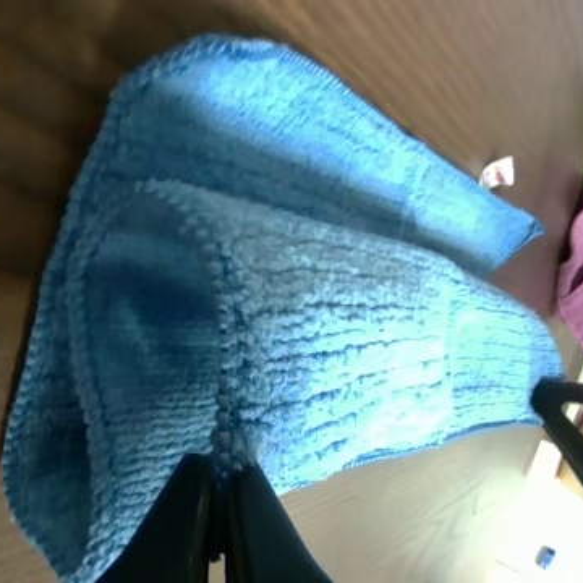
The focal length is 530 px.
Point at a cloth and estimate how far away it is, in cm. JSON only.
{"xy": [255, 334], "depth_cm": 9.9}
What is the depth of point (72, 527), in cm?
11.7
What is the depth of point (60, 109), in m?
0.102
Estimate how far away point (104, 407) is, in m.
0.110
